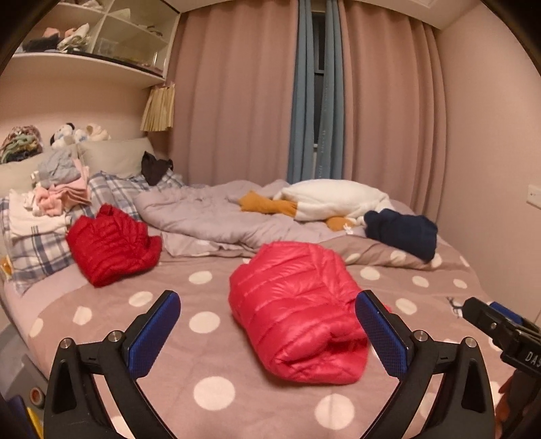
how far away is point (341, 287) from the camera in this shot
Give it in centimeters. 38.4 centimeters
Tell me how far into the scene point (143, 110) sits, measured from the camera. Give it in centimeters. 139.7 centimeters
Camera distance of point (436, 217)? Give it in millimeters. 1342 millimeters
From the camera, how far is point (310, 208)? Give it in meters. 0.883 meters
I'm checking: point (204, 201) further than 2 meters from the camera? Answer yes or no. no
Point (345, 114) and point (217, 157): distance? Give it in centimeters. 103.0 centimeters
